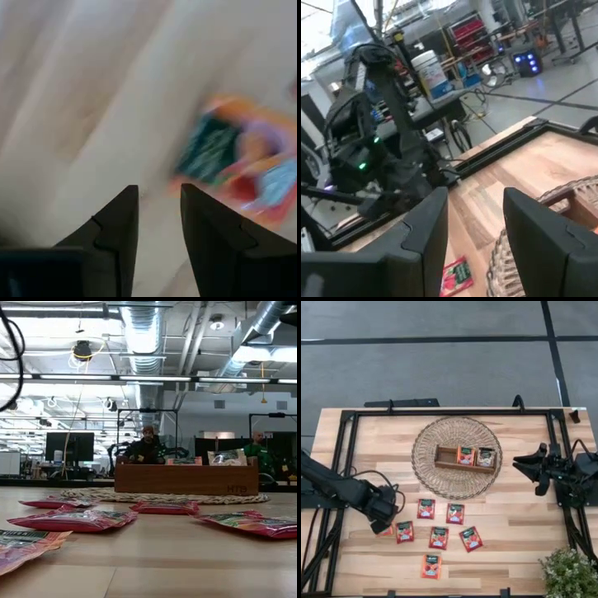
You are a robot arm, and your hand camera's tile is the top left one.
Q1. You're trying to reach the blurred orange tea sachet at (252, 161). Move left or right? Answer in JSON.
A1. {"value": "right"}

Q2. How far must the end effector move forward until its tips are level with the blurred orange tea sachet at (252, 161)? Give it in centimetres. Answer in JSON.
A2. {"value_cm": 5.3}

